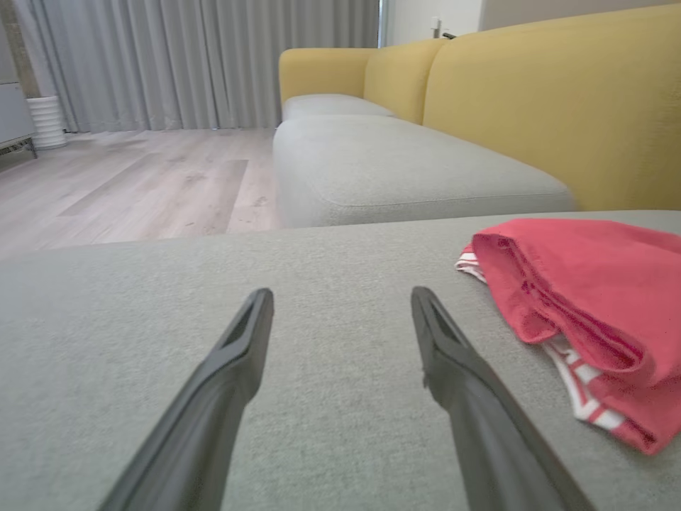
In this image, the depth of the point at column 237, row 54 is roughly 122 inches.
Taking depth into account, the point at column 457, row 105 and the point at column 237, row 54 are 102 inches apart.
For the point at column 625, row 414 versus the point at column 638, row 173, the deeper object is the point at column 638, row 173.
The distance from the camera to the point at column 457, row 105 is 50 inches.
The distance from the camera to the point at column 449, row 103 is 53 inches.
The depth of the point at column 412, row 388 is 8 inches.
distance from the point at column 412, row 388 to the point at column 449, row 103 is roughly 54 inches
